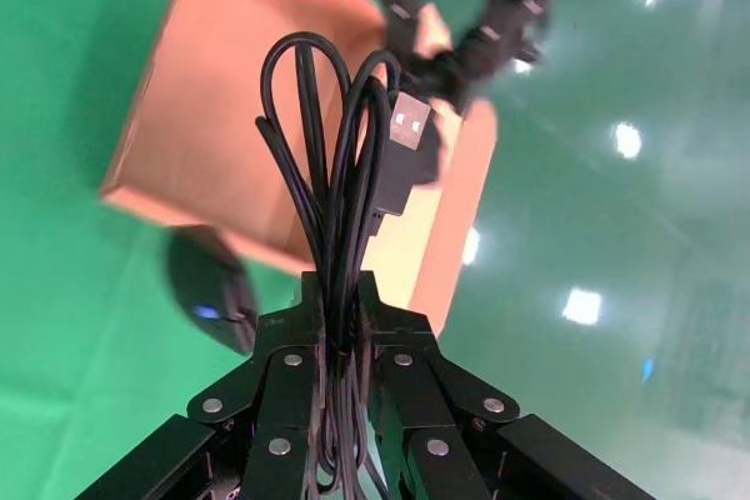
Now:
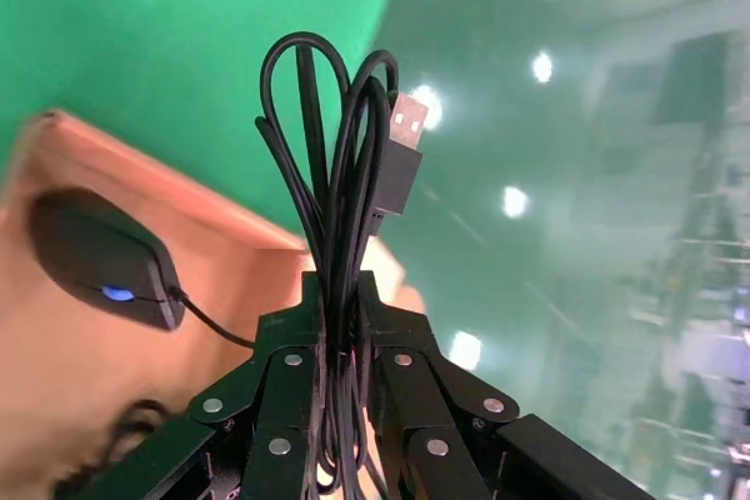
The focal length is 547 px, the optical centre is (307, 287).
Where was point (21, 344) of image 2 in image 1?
[198, 109]
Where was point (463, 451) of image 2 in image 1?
on the gripper
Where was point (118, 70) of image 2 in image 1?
out of view
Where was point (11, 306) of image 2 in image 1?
[191, 82]
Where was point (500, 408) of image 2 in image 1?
on the gripper
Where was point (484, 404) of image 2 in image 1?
on the gripper
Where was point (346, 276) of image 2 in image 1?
on the gripper
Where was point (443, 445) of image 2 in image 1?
on the gripper
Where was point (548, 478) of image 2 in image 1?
on the gripper
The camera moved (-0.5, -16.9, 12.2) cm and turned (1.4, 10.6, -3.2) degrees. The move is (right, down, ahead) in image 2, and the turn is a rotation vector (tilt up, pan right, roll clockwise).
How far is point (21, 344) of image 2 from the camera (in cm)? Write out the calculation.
Same point in image 1: (198, 109)
Lens distortion: small
Corrected for the turn = (198, 109) rotated by (-1.4, -10.6, 3.2) degrees = (99, 105)
Shift in y = 105 - 344 = -239 px
Pixels from centre = 105 - 287 = -182 px
Depth = (focal length * move down - pixels from centre * move ahead) / shift = (547 * (-16.9) - (-182) * 12.2) / (-239) = (-9244.3 - (-2220.4)) / (-239) = -7023.9 / (-239) = 29.4 cm
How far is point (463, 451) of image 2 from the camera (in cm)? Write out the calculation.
Same point in image 1: it moves with the camera, so can't triangulate
Depth: about 8.8 cm
